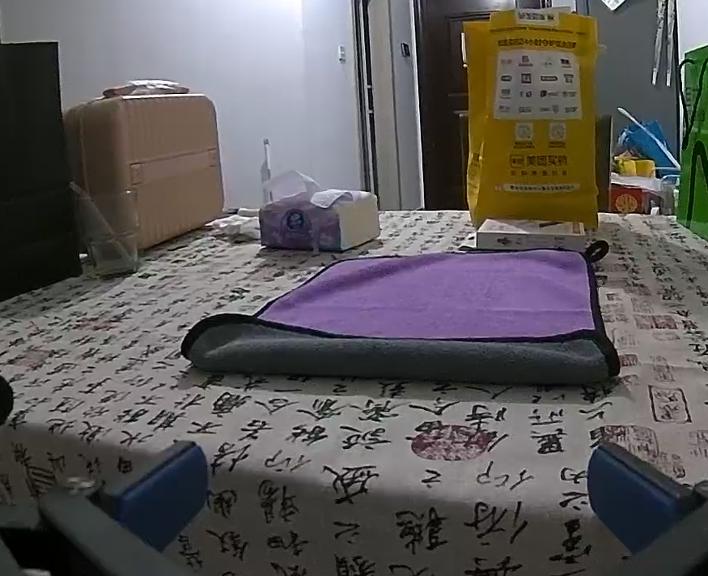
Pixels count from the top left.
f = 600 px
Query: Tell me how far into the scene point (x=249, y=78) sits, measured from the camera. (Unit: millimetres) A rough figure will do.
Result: 3153 mm
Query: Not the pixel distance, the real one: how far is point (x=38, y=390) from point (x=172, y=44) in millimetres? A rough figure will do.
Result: 3322 mm
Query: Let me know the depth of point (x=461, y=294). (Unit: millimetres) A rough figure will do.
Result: 531 mm
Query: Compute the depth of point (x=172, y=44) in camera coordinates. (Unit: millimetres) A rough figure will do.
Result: 3243 mm
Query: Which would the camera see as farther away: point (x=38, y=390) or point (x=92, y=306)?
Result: Point (x=92, y=306)
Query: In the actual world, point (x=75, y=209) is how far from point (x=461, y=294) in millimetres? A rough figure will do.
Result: 534 mm
